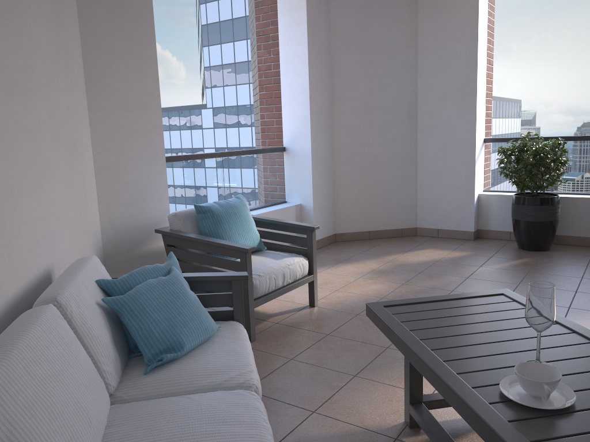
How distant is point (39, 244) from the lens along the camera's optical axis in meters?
2.06

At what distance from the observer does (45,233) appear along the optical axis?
2.15 meters

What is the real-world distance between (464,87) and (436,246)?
1.71 metres

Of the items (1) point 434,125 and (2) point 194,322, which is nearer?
(2) point 194,322

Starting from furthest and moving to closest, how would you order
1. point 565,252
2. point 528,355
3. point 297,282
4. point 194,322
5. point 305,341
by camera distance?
1. point 565,252
2. point 297,282
3. point 305,341
4. point 194,322
5. point 528,355

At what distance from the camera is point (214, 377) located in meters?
1.84

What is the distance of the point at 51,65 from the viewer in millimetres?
2416

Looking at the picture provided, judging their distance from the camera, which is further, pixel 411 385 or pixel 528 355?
pixel 411 385

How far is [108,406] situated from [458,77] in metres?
4.95

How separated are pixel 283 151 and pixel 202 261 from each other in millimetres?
2459

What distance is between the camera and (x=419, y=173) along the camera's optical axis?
585 centimetres

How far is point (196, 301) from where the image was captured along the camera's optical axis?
7.05ft

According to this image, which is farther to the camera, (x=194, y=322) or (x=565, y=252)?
(x=565, y=252)

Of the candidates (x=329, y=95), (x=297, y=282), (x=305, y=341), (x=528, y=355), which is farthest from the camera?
(x=329, y=95)

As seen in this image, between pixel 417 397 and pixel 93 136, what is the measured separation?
95.5 inches

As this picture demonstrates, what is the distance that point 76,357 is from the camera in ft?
4.95

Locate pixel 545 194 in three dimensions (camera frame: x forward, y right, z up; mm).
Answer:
(5110, 2509, 262)

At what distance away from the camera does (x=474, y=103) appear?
539 centimetres

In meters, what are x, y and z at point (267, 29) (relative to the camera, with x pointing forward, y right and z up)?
(5.33, -0.29, 2.00)

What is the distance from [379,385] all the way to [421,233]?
3.65 m

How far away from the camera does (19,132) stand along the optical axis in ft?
6.30

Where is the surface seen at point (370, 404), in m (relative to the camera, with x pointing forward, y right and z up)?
(2.36, 0.35, -0.85)

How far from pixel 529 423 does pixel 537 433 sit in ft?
0.15
